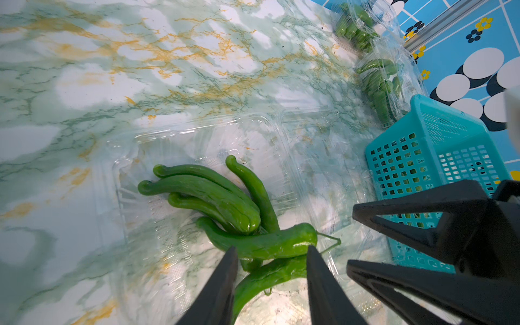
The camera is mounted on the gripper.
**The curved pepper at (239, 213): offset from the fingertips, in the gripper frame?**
Left 1.0 inches, then down 0.9 inches, then forward 2.1 inches.

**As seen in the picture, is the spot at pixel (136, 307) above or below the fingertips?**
Below.

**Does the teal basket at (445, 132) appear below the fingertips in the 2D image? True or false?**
False.

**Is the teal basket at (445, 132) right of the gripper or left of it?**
right

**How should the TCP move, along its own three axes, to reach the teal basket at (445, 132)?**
Right 13.5 inches, then down 1.6 inches, then forward 10.6 inches.

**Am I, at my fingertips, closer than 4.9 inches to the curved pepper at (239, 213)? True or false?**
True.

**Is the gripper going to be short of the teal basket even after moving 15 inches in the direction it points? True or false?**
False.

